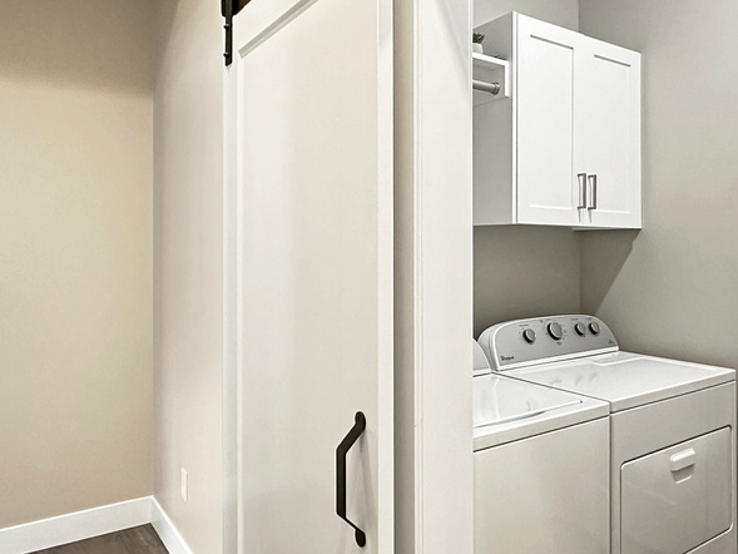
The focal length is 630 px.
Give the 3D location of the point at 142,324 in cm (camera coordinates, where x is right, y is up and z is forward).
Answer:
(-106, -22, 308)

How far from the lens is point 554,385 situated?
1955 millimetres

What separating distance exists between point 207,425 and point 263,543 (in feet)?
2.41

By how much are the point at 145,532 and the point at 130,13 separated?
240 cm

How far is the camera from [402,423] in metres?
1.18

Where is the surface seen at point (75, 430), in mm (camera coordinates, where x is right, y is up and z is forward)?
(-1297, -682, 2948)

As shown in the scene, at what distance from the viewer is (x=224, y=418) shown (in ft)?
5.97

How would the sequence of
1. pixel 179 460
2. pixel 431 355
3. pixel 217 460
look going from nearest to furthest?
pixel 431 355 < pixel 217 460 < pixel 179 460

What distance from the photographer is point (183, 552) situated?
8.50ft

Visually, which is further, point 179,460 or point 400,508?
point 179,460

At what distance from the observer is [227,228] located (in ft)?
5.90

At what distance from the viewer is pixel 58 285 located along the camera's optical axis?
2.90 m

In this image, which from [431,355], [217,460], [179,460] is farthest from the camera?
[179,460]

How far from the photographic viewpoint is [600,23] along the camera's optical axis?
266 cm

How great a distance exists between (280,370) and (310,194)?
431 millimetres

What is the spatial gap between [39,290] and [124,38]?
1204 mm

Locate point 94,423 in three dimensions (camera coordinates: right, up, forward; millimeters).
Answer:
(-1233, -660, 2989)

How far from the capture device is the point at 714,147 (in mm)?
2249

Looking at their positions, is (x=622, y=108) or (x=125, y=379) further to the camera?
(x=125, y=379)

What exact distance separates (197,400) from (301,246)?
1.25m

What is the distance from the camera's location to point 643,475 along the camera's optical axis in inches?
70.4

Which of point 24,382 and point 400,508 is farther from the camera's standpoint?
point 24,382

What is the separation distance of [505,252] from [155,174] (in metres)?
1.68
